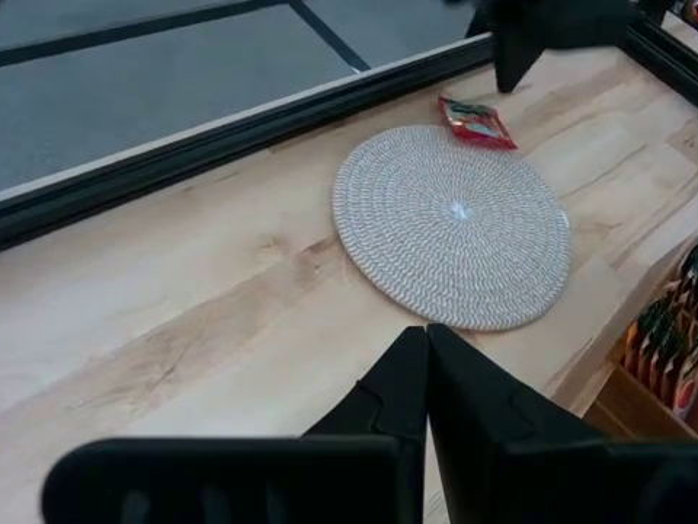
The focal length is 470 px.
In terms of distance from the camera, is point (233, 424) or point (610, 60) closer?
point (233, 424)

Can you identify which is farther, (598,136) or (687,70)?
(687,70)

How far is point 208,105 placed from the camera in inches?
62.65

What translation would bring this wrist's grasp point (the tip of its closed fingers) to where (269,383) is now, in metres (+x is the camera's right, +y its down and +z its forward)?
(-0.065, 0.051, 0.172)

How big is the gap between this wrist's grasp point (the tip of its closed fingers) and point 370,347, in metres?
0.198

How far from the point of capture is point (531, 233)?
1.215 ft

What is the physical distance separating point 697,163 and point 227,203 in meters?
0.488

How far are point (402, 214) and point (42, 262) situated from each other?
236 mm

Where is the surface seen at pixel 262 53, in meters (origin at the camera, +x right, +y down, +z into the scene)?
(-0.320, -0.781, 1.795)

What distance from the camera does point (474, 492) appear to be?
6.7 centimetres

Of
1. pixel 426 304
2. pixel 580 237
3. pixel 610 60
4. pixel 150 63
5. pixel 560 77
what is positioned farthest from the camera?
pixel 150 63

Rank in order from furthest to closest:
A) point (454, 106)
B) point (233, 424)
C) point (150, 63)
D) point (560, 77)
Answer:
point (150, 63) → point (560, 77) → point (454, 106) → point (233, 424)

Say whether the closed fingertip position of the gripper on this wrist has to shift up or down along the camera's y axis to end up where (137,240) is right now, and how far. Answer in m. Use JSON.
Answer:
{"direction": "up", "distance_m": 0.034}

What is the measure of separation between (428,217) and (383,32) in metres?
1.920

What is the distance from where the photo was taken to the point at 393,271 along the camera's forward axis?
1.082ft

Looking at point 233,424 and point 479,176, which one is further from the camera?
point 479,176

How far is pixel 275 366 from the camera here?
28.7cm

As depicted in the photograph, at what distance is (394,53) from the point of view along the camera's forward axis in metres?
1.950

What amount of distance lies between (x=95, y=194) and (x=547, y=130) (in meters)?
0.402

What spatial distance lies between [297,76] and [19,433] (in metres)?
1.694

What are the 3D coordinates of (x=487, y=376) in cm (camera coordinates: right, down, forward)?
(2.3, 1.9, 7.6)

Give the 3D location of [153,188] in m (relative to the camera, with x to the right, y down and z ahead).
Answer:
(-0.135, -0.051, 0.339)

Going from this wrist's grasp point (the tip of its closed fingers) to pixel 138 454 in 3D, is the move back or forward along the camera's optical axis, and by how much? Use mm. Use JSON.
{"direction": "back", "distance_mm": 72}

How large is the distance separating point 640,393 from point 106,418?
301 millimetres

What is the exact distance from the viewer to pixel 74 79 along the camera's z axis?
1554 millimetres

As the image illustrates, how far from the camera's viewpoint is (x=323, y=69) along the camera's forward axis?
181.4 cm

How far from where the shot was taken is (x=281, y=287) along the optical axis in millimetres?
316
